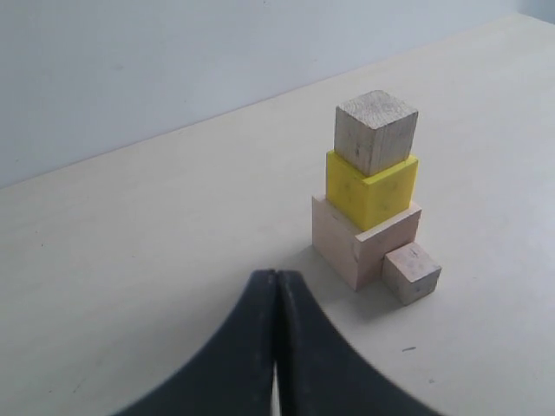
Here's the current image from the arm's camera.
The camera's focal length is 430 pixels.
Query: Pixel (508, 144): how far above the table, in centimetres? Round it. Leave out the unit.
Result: 0
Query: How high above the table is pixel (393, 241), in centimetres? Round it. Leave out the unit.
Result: 5
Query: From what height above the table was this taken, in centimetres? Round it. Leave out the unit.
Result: 36
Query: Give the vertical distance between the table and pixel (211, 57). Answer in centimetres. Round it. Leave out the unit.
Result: 10
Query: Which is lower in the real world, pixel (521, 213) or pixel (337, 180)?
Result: pixel (521, 213)
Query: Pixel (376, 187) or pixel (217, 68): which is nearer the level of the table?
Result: pixel (217, 68)
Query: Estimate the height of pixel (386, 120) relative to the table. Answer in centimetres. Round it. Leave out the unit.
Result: 18
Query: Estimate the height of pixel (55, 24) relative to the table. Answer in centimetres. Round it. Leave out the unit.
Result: 18
